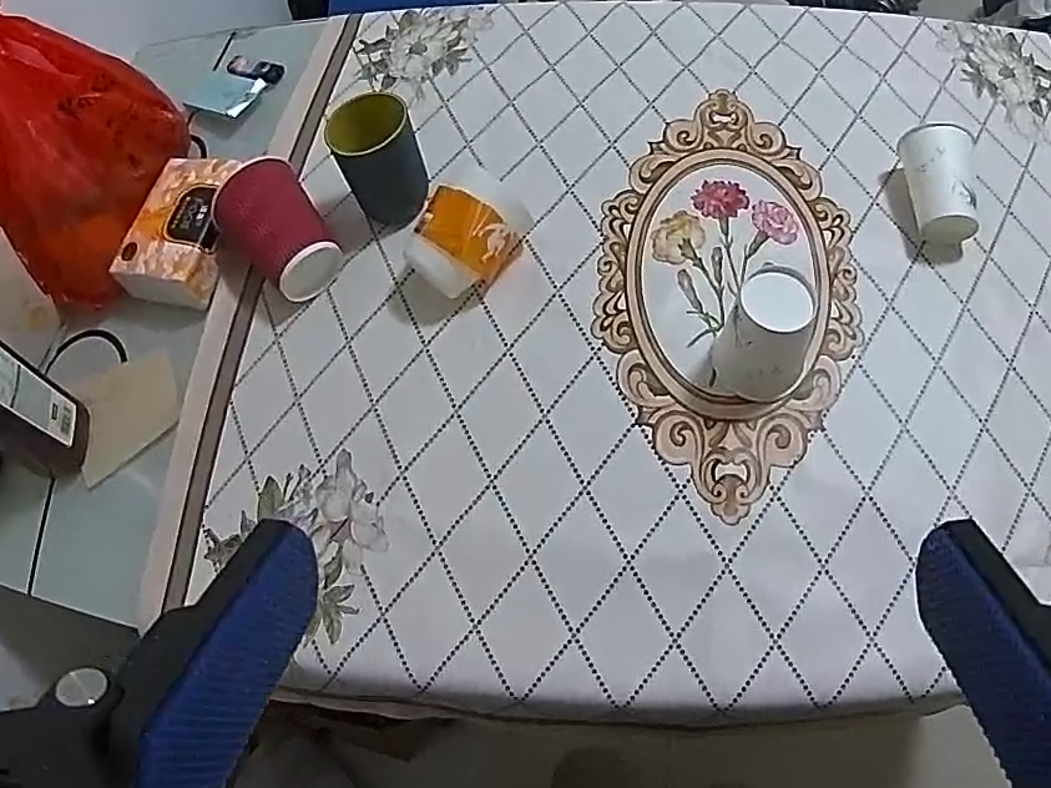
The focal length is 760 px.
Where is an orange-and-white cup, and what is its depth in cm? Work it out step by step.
Position in the image: (471, 226)
Opposite edges: (426, 280), (503, 184)
Apparent size = sqrt((503 - 426)**2 + (280 - 184)**2) = 123 px
True size ~ 9.7 cm
Distance = focal length * true size / apparent size = 760 * 9.7 / 123 = 59.9 cm
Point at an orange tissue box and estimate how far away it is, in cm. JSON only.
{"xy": [167, 259], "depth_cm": 59.9}
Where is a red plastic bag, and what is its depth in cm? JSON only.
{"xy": [56, 135], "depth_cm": 56.6}
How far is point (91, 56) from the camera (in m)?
0.595
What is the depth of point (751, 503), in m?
0.532
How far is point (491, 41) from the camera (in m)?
0.792
